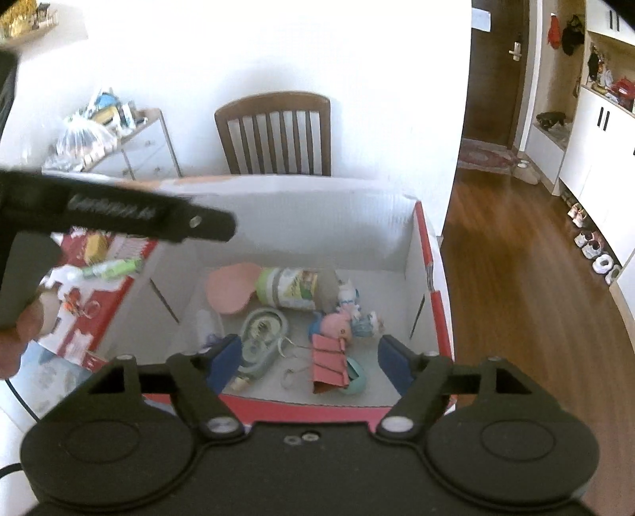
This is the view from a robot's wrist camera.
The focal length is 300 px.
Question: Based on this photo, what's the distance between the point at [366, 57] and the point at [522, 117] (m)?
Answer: Roughly 2.114 meters.

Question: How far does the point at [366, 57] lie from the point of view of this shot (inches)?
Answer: Its depth is about 32.8 inches.

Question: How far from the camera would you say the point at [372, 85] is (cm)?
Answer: It's 91.2 centimeters away.

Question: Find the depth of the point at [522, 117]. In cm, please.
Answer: Its depth is about 188.8 centimeters.

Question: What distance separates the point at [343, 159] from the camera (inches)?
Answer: I'd say 45.6 inches.

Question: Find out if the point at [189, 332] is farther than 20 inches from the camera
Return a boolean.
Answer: false

